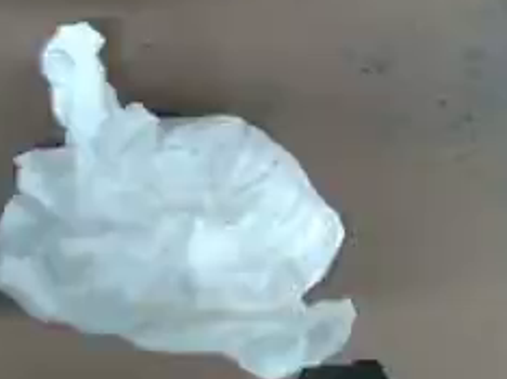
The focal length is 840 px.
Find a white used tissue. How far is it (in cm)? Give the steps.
Pixel: (180, 237)
Edge pixels: (21, 154), (319, 278)
Size in pixels = √((319 - 21)² + (278 - 154)²) = 323 px
Real size ≈ 8.2 cm
Distance from the camera = focal length · real size / size in pixels = 840 · 8.2 / 323 = 21.3 cm
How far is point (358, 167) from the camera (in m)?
0.233
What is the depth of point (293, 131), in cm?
22.8
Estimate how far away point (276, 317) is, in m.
0.208
